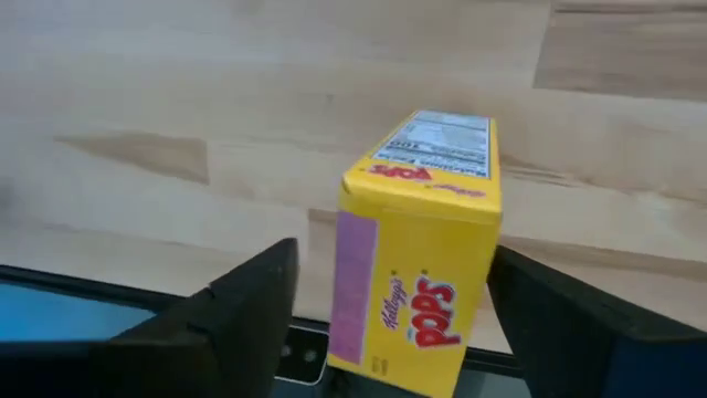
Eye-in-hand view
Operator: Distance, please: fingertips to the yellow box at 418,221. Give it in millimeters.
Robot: I'd put it at 21 millimeters.
